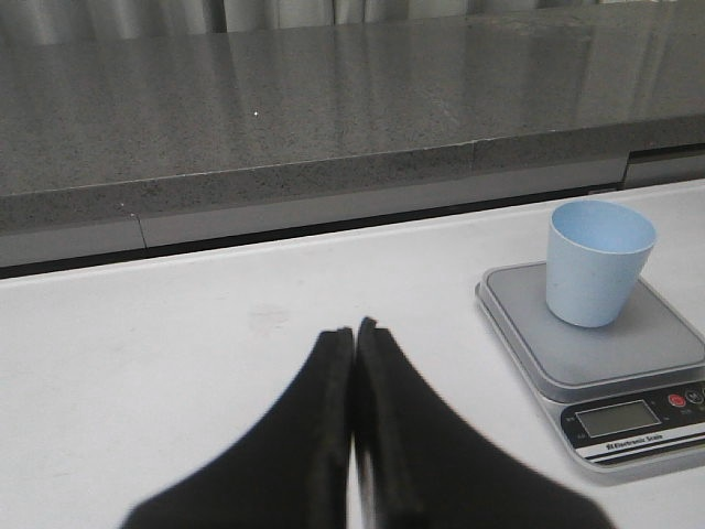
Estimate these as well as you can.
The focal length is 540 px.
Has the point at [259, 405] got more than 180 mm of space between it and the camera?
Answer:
yes
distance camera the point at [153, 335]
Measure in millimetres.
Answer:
497
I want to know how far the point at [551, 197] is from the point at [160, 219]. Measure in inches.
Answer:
18.7
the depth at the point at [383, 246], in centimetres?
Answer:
60.8
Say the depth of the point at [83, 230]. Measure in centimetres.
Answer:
56.9
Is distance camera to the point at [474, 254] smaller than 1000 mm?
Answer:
yes
